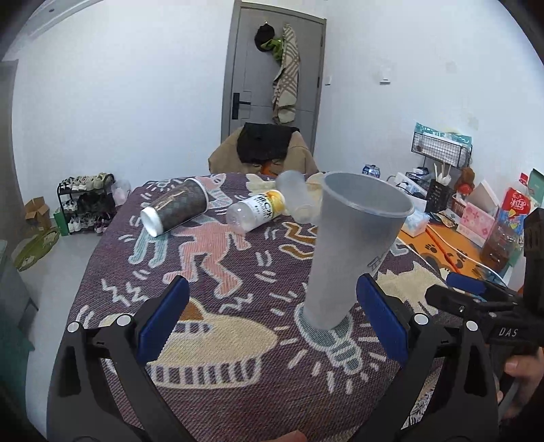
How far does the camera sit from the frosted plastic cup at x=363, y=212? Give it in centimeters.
13.5 cm
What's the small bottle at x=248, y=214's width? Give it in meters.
0.059 m
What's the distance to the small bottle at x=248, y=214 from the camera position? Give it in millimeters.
399 mm
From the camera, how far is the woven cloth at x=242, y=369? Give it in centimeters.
18.5 cm
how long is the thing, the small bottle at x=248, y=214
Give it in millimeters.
137 mm
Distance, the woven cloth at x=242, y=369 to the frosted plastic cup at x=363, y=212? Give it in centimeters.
20.1 cm
